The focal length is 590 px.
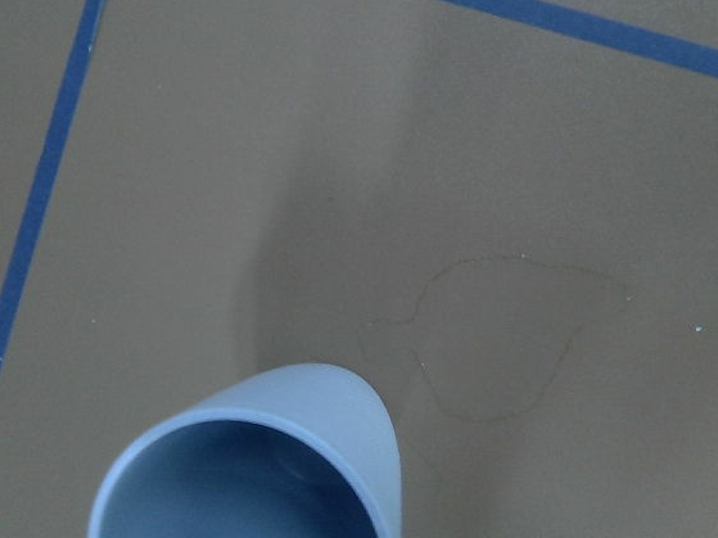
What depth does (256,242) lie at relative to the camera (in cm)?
25.1

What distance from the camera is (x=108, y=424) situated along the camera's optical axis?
267mm

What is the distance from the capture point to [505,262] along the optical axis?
0.776 feet

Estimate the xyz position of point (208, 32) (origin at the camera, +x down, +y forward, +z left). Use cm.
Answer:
(-10.0, 24.9, 6.3)

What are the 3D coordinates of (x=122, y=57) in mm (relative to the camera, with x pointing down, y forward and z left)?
(-91, 255, 102)

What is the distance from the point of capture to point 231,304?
0.26 metres

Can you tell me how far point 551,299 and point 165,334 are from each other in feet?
0.54

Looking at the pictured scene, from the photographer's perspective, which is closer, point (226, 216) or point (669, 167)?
point (669, 167)

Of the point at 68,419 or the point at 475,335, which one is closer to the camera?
the point at 475,335

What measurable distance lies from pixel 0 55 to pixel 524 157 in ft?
0.76

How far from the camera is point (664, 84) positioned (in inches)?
8.78

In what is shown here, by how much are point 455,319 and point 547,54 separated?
110 mm

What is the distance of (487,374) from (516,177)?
3.15 inches

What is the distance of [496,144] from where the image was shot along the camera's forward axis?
0.768 feet

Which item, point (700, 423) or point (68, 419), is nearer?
point (700, 423)

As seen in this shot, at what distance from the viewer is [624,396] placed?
23.3cm

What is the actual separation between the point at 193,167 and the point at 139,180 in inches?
0.99

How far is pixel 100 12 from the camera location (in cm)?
25.5

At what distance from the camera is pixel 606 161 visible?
0.23 meters

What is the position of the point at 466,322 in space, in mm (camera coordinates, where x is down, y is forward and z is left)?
(22, 240, -44)

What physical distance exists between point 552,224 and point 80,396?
21.8 cm
